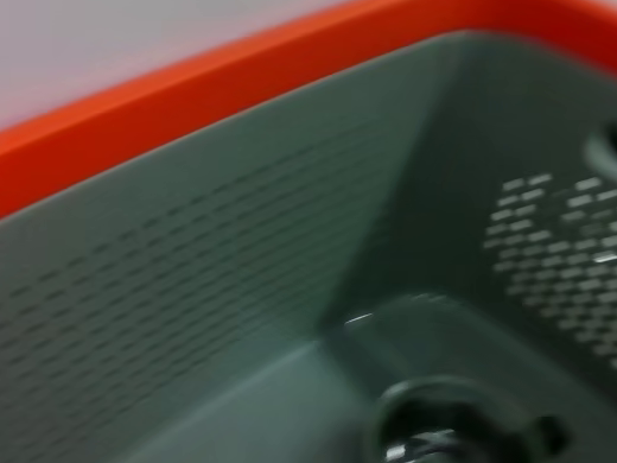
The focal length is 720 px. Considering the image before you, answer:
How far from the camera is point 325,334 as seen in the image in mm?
406

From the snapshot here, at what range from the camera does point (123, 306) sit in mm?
284

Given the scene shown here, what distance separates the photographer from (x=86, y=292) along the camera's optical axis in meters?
0.265

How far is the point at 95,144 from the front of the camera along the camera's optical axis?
22.6 centimetres

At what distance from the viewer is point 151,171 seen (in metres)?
0.247

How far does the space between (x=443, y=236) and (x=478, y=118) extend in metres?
0.076

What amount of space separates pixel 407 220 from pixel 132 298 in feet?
0.502

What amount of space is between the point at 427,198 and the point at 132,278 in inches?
6.22

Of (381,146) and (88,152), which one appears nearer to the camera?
(88,152)

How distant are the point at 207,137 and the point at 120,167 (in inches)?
1.28

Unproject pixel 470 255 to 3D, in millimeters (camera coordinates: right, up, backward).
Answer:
(87, -13, -388)

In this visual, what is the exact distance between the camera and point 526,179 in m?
0.339

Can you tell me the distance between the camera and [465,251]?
1.272 feet

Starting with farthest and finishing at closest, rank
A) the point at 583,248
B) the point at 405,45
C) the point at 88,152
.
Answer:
the point at 583,248 > the point at 405,45 > the point at 88,152

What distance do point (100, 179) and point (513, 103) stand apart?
182mm

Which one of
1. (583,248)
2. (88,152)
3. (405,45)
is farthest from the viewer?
(583,248)

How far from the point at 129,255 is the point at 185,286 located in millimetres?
39

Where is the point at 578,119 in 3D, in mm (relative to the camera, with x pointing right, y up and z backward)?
(113, 47, -306)

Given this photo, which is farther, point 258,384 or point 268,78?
point 258,384

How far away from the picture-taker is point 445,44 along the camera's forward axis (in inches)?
11.86

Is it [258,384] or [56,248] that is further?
[258,384]

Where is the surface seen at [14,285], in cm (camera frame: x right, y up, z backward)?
(-9.8, -1.8, -24.2)

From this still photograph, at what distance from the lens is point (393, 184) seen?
1.141 ft
